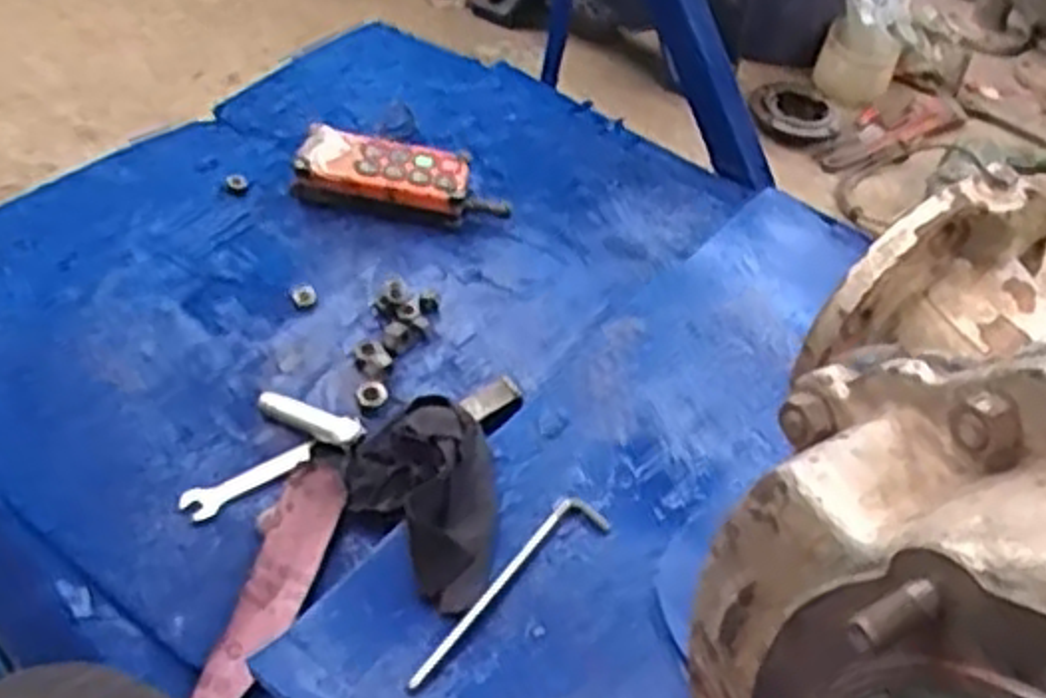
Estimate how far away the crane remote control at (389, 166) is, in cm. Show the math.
Edge pixels: (292, 162), (511, 208)
True size across the line of sight ≈ 21.5 cm
Apparent size = √((511 − 292)² + (208 − 162)²) = 224 px
Focal length ≈ 1130 px
Distance = focal length × true size ÷ apparent size = 1130 × 21.5 ÷ 224 = 108.5 cm
